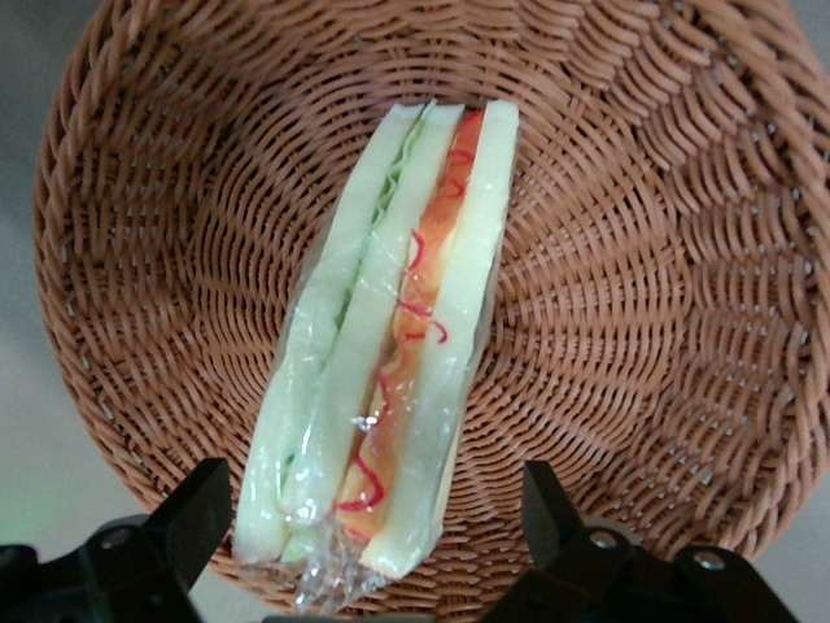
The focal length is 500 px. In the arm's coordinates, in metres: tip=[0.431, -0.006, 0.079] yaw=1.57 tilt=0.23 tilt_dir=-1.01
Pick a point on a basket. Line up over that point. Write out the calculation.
Basket: pixel (673, 300)
Spot straight below the gripper: (381, 479)
Offset right in the picture ≈ 0.101 m
Offset up in the picture ≈ 0.047 m
Picture right, in the arm's axes = (cos(yaw), sin(yaw)) = (cos(1.57), sin(1.57)) = (0.001, 1.000)
Picture up, in the arm's axes = (-sin(yaw), cos(yaw)) = (-1.000, 0.001)
Move = offset right × picture right + offset up × picture up = 0.101 × (0.001, 1.000) + 0.047 × (-1.000, 0.001) = (-0.047, 0.101) m
New position = tip + move = (0.431, -0.006) + (-0.047, 0.101) = (0.384, 0.095) m
Length of the move = √((-0.047)² + 0.101²) = 0.111 m
Lined up before moving (within 0.02 m)? 0.111 ≥ 0.02, so no
